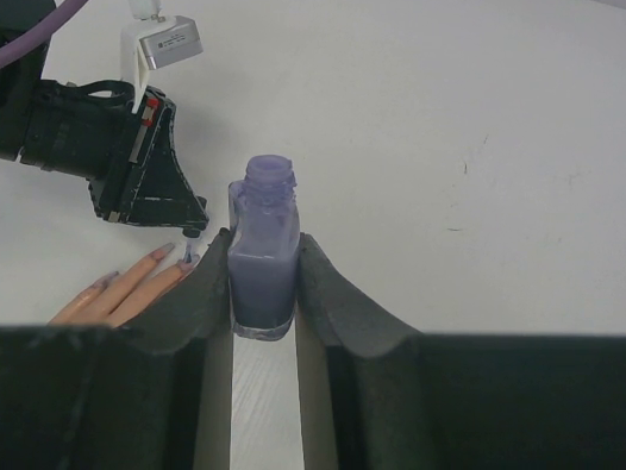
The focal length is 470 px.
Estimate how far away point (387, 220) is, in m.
0.44
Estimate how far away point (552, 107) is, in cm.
48.6
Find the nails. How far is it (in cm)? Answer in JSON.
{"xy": [169, 249], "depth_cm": 43.1}
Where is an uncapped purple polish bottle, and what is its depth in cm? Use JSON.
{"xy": [264, 262], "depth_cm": 11.8}
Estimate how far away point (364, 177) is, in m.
0.46
